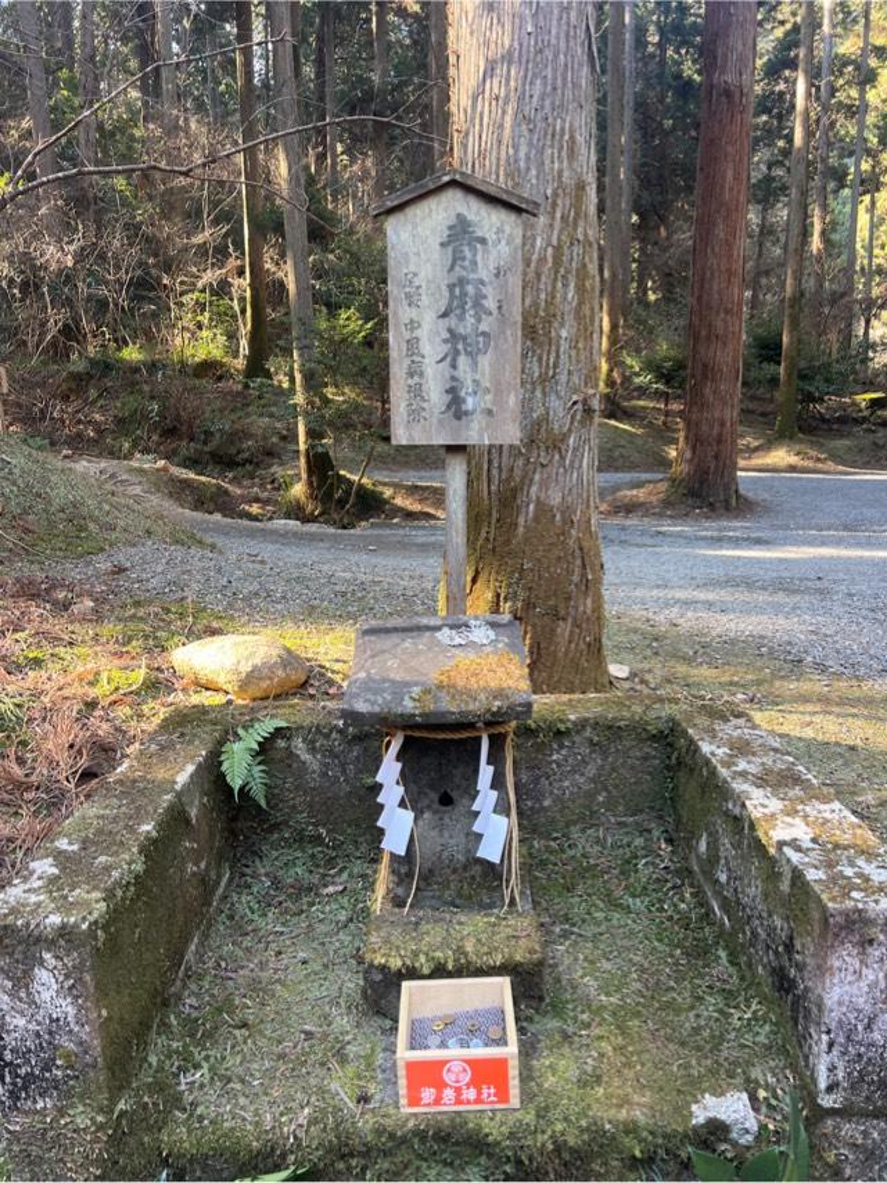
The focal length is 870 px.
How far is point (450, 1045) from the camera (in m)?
1.846
